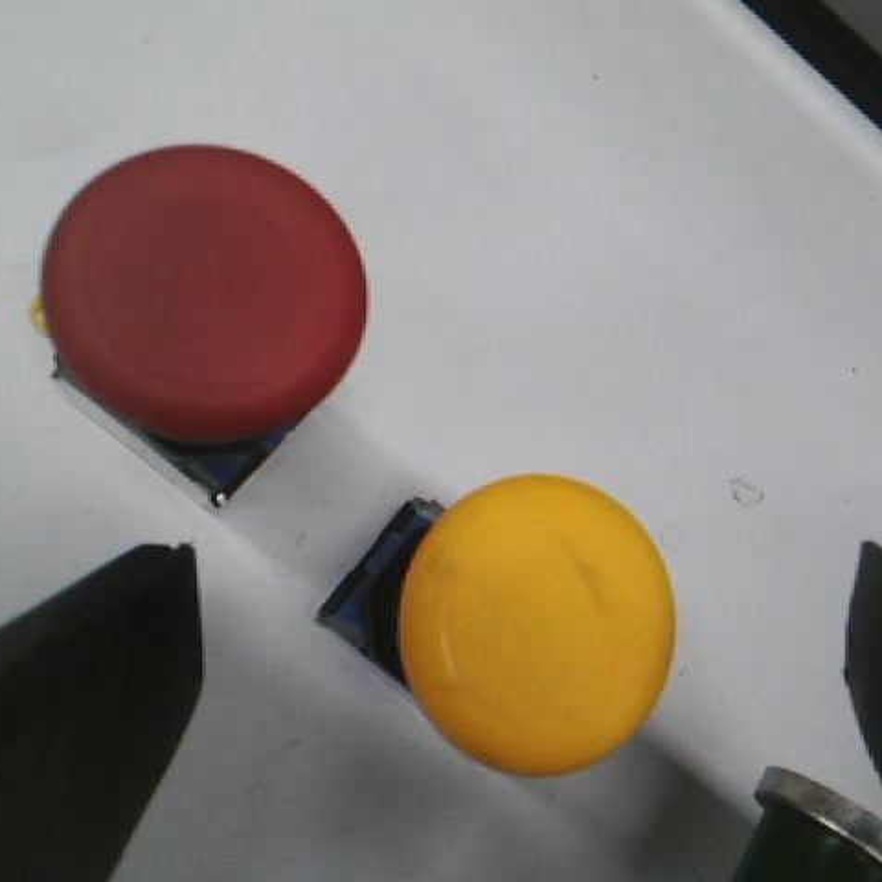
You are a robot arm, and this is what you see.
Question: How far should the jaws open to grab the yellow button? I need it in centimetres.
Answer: 4 centimetres

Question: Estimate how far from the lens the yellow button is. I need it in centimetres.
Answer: 12 centimetres

